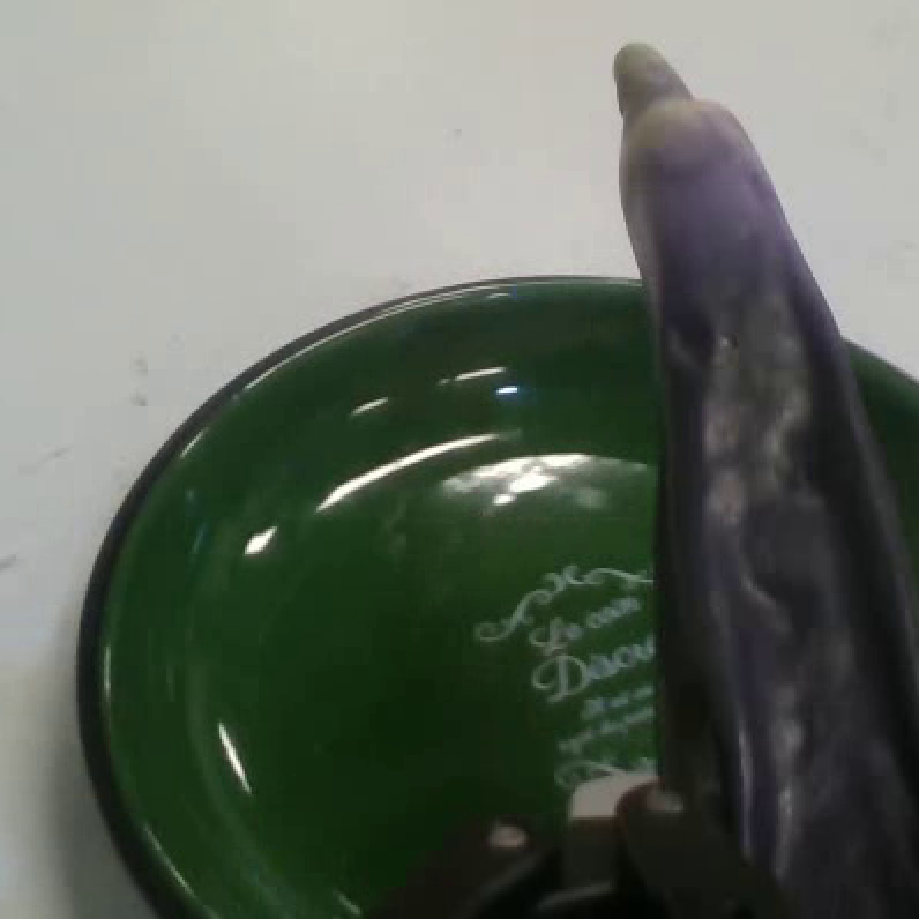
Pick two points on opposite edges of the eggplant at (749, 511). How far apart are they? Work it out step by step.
True size ≈ 3.0 cm
Endpoints: (658, 526), (890, 489)
Apparent size = √((890 − 658)² + (526 − 489)²) = 235 px
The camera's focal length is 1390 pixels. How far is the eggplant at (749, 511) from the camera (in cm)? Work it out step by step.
Depth = focal length × true size / apparent size = 1390 × 3.0 / 235 = 17.7 cm
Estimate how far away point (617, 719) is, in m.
0.324
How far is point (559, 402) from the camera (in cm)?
38.0
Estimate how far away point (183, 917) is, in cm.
25.5
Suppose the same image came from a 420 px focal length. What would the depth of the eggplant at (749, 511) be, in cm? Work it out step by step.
Depth = focal length × true size / apparent size = 420 × 3.0 / 235 = 5.4 cm
